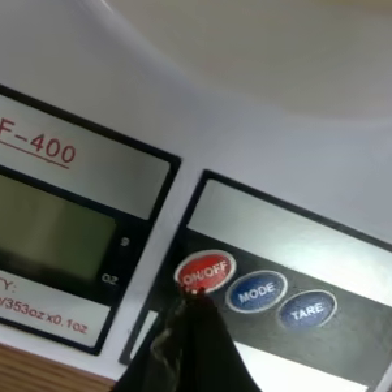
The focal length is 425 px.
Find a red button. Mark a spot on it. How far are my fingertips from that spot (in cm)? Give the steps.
Where the fingertips would meet: at (193, 317), depth ≈ 9.5 cm
Red button: at (206, 274), depth ≈ 10.5 cm
Ahead = object depth - fingertip depth = 10.5 - 9.5 = 1.0 cm
Right of the fingertips ≈ 0.3 cm
Down from the fingertips ≈ -0.7 cm
Distance = √(ahead² + right² + down²) = √(1.0² + 0.3² + (-0.7)²) = 1.3 cm
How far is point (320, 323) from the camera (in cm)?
11.0
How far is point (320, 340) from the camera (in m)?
0.111
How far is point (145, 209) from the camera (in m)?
0.101
